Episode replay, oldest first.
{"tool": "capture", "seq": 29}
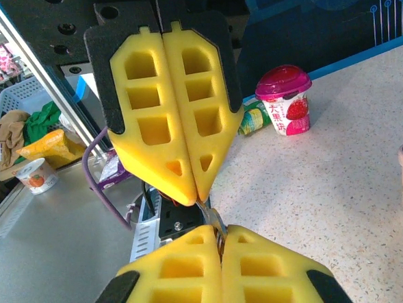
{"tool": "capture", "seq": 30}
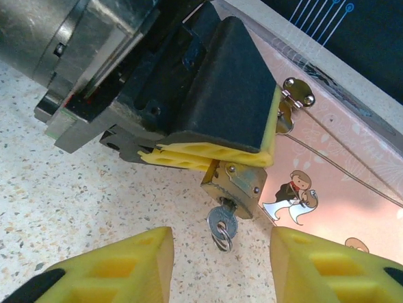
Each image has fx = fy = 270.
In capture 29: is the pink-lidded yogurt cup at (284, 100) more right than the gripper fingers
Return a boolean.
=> true
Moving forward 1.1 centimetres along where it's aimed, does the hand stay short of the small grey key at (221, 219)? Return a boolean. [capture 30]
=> true
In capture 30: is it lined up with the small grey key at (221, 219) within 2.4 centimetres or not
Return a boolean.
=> true
